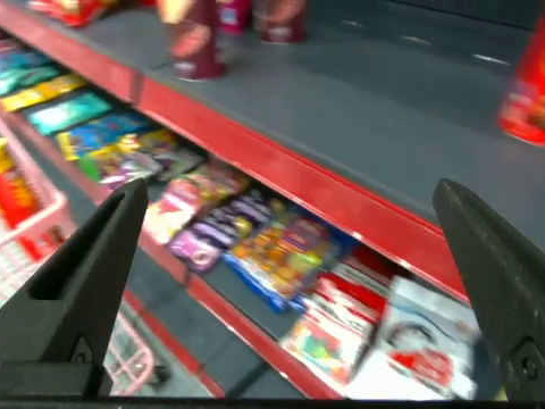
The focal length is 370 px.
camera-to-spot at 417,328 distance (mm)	596
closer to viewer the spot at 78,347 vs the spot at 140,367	spot at 78,347
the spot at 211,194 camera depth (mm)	849
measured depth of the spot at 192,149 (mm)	1053
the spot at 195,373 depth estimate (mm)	1009
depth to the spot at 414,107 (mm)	387
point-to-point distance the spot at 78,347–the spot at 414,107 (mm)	383
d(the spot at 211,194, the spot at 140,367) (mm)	542
